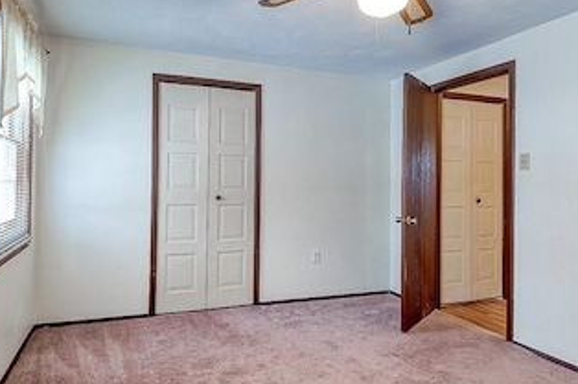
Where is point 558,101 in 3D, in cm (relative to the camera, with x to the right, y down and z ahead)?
(176, -60, 296)

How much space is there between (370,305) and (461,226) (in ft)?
3.88

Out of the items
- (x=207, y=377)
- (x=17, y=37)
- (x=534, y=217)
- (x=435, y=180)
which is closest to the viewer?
(x=17, y=37)

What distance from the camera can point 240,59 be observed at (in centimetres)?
391

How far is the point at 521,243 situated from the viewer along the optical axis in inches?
128

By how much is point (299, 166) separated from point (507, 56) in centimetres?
195

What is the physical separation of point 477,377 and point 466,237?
1.96 m

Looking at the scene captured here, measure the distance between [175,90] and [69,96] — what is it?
843mm

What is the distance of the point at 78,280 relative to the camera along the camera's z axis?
3460mm

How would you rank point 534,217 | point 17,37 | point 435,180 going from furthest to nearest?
point 435,180, point 534,217, point 17,37

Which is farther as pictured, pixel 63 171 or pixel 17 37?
pixel 63 171

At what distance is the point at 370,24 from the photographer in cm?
301

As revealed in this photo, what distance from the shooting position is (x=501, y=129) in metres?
4.60

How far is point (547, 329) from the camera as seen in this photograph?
308 centimetres

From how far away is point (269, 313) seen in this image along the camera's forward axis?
12.7ft

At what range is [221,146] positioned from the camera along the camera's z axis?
393 centimetres

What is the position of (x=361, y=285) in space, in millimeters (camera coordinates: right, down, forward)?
(730, 948, 4607)

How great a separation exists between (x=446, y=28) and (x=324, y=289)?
8.53ft

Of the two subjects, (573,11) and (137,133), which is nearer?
(573,11)

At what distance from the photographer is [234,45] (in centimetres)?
348

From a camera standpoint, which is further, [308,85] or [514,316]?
[308,85]

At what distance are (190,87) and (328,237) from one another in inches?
77.1

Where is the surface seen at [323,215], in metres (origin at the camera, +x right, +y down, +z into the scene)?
(0.32, 0.22, 4.39)
